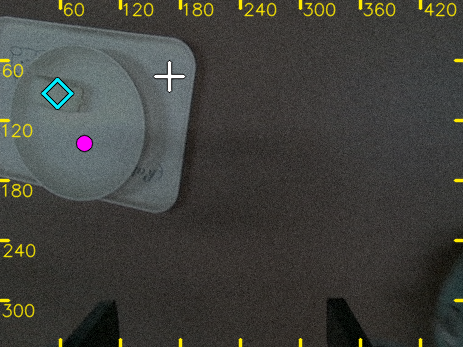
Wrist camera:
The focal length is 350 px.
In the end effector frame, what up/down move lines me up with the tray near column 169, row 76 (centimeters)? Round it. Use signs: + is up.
15

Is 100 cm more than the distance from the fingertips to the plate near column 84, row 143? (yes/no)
yes

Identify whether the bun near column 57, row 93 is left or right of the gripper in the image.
left

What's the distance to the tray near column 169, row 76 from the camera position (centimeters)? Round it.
44

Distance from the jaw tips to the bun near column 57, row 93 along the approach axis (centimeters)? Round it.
31

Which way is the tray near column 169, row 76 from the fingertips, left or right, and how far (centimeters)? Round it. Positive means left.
8

